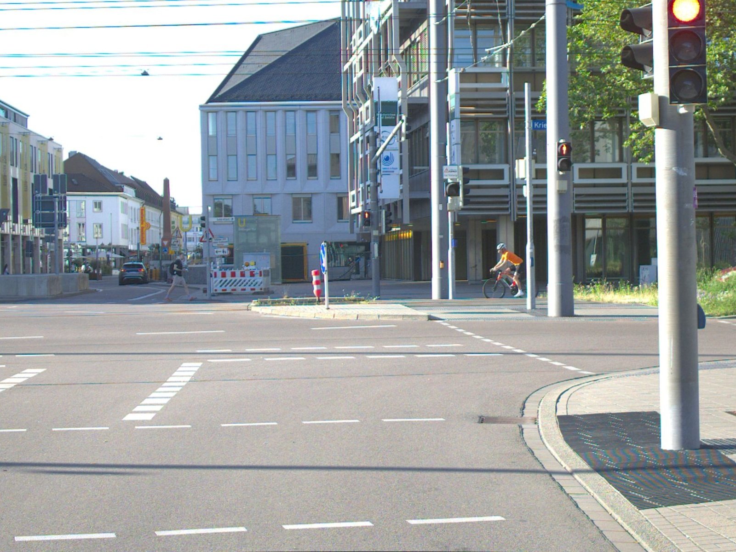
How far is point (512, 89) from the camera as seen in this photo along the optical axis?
6651cm

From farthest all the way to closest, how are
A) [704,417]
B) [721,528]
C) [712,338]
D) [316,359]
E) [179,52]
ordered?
[179,52] > [712,338] > [316,359] > [704,417] > [721,528]

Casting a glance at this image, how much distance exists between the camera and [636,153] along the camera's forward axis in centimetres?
6744

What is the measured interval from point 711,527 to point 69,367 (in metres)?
12.5

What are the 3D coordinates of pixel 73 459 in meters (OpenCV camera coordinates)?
(-2.09, 1.29, 11.19)

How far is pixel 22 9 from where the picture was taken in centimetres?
3372

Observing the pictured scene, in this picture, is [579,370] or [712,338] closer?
[579,370]

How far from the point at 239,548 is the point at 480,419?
5972mm

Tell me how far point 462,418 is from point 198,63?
2435 centimetres

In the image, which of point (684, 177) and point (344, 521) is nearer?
point (344, 521)

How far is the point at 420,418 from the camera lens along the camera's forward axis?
13.7 m

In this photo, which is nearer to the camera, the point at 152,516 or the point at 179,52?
the point at 152,516

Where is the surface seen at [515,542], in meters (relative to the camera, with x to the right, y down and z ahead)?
(0.77, 1.38, 8.22)

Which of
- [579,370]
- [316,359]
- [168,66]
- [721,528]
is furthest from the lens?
[168,66]

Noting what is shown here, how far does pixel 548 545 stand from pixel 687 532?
2.77 ft

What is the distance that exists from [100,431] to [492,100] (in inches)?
2149

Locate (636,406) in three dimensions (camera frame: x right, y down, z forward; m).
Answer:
(2.47, 1.20, 14.52)

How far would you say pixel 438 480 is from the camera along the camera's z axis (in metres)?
10.2

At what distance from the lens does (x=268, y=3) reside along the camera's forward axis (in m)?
34.4

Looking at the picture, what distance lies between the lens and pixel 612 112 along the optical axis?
217 feet

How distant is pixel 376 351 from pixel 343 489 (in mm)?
12212

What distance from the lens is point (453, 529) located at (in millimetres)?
8471

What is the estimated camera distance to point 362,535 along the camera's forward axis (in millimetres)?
8310
